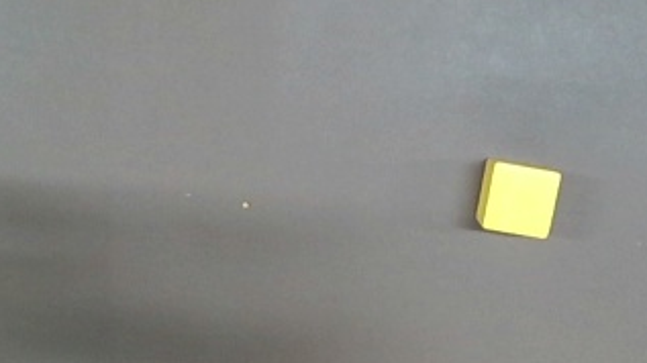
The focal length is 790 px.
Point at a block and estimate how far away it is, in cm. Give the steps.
Position in the image: (517, 196)
Endpoints: (479, 193), (556, 205)
Size in the image = √((556 − 479)² + (205 − 193)²) = 78 px
Real size ≈ 5.7 cm
Distance from the camera = focal length × real size ÷ size in the image = 790 × 5.7 ÷ 78 = 57.7 cm
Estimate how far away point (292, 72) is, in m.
0.603
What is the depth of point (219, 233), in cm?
63.0
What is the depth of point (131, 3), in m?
0.593
